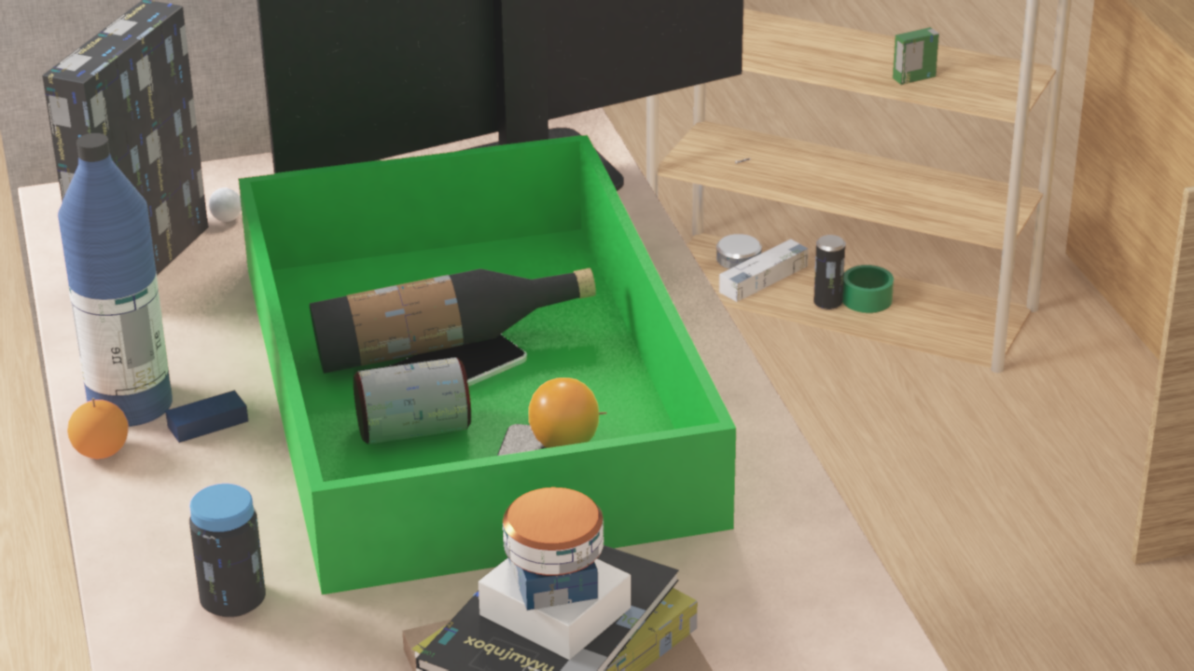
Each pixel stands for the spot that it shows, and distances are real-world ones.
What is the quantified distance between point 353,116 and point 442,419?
1.616 ft

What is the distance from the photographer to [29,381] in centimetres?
415.5

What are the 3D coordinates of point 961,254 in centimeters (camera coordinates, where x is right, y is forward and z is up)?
(69.3, 448.2, 15.4)

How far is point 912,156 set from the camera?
15.785 feet

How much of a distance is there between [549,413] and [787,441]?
0.253m

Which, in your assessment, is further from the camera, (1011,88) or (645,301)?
(1011,88)

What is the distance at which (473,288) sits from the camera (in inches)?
97.63

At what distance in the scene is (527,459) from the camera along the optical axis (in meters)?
2.166

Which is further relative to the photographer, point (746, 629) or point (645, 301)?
point (645, 301)

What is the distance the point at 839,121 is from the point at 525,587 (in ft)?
10.094

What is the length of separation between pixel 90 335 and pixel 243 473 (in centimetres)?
20.9

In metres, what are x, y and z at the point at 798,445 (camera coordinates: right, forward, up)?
(0.205, 2.385, -0.111)

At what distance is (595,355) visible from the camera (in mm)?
2522

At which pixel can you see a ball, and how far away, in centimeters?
(225, 204), 274.9 centimeters

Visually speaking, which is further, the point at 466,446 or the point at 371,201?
the point at 371,201

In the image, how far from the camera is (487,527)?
2.198 metres

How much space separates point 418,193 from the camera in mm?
2668

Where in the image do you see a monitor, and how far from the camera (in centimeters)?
[473, 69], 274.3 centimeters

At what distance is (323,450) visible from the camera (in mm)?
2381
